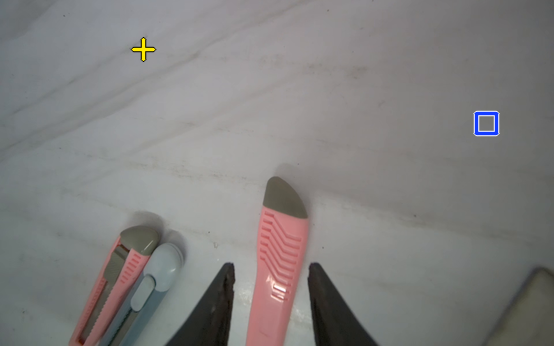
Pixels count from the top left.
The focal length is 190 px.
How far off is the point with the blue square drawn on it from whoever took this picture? 0.116 meters.
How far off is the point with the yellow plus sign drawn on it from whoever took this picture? 0.176 meters.
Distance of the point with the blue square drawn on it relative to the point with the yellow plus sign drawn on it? 0.263 meters.
